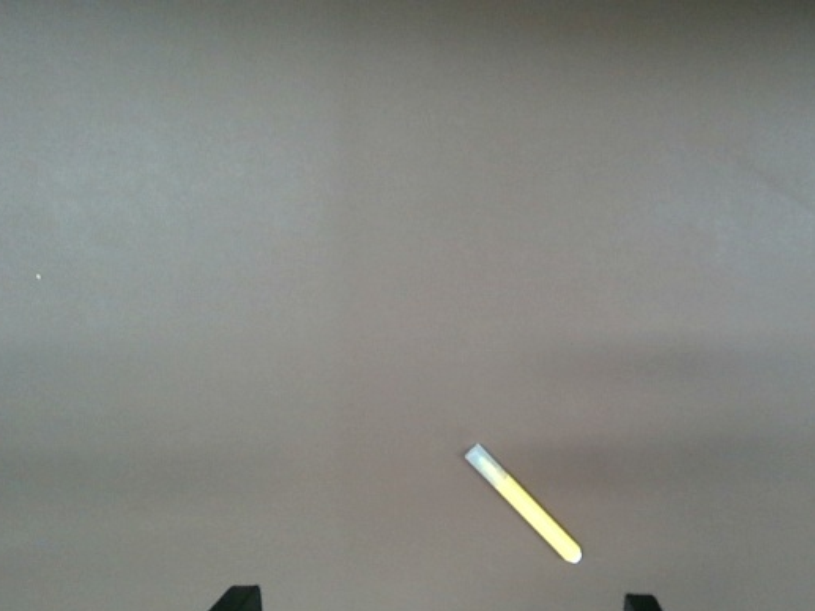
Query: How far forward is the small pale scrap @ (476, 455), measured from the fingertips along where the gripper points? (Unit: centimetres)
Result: 32.3 centimeters.
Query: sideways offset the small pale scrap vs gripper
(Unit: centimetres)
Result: Right by 0.6 centimeters.
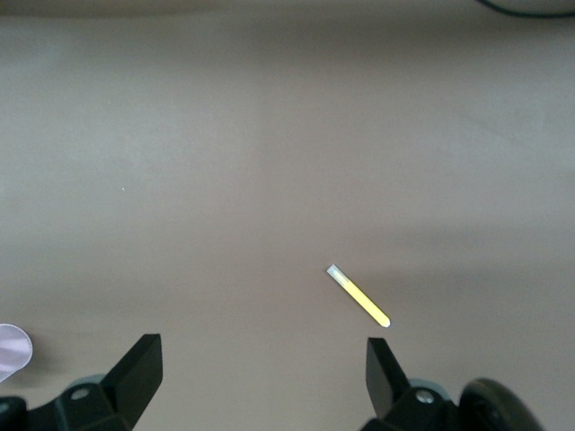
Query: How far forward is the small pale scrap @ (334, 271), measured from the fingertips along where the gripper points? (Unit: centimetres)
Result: 37.1 centimeters.
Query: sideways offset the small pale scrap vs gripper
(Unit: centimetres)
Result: Right by 8.4 centimeters.
